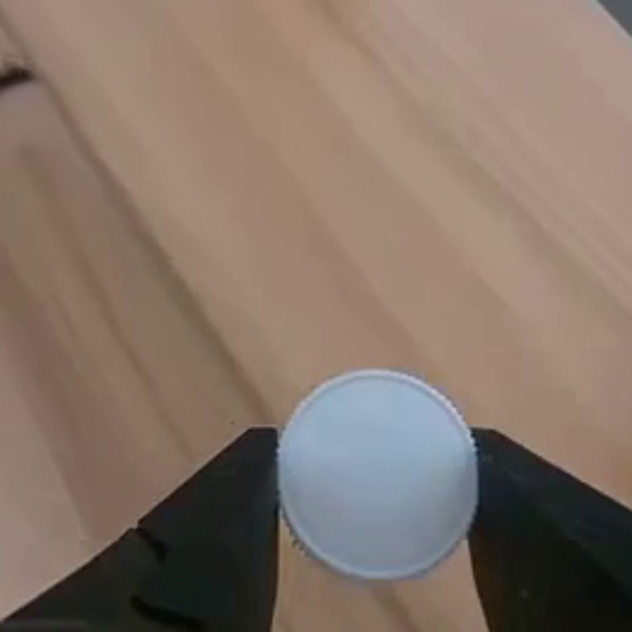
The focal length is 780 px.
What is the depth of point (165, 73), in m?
0.239
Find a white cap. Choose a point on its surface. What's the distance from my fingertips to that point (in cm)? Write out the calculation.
Where the fingertips would meet: at (382, 455), depth ~ 10.9 cm
White cap: at (377, 452), depth ~ 10.0 cm
Forward = object depth - fingertip depth = 10.0 - 10.9 = -0.9 cm
Right of the fingertips ~ -0.1 cm
Down from the fingertips ~ -0.2 cm
Total distance = sqrt(forward**2 + right**2 + down**2) = sqrt((-0.9)**2 + (-0.1)**2 + (-0.2)**2) = 0.9 cm
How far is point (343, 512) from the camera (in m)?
0.098
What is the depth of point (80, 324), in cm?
35.6
